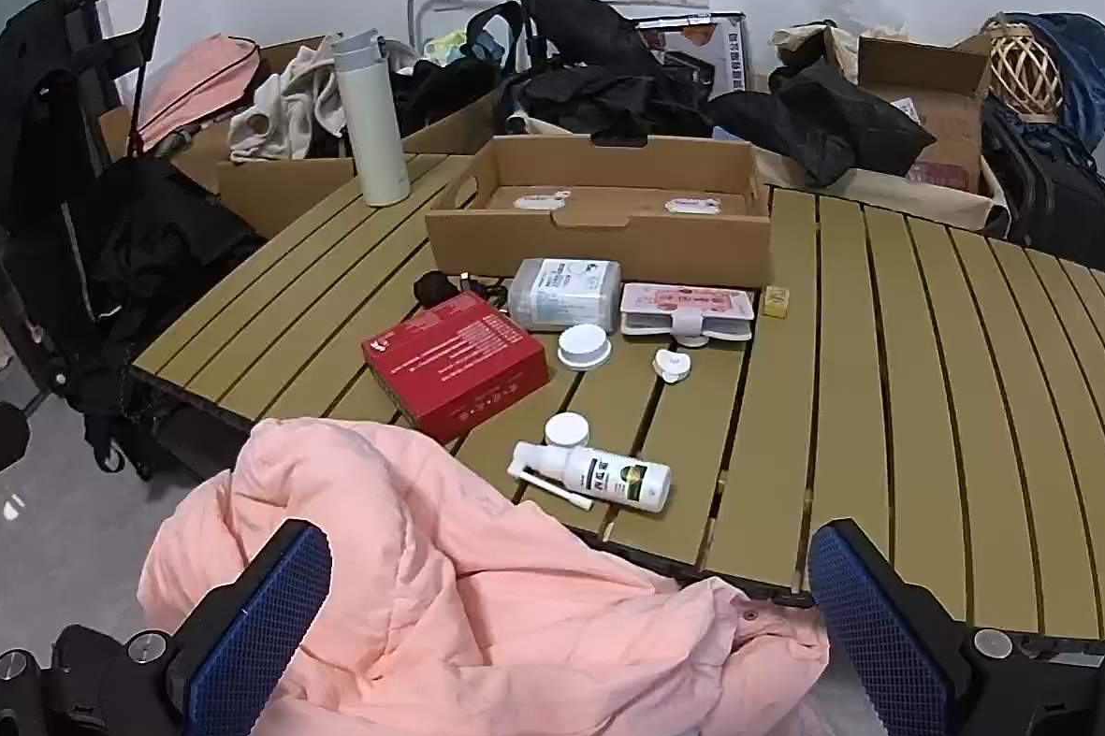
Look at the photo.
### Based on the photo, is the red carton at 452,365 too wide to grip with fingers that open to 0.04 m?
yes

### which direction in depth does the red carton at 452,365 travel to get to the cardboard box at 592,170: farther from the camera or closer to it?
farther

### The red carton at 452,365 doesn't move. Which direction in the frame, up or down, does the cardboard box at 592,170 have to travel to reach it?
down

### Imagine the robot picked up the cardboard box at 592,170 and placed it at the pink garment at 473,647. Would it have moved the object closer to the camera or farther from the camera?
closer

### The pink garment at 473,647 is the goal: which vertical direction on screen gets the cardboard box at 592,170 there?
down

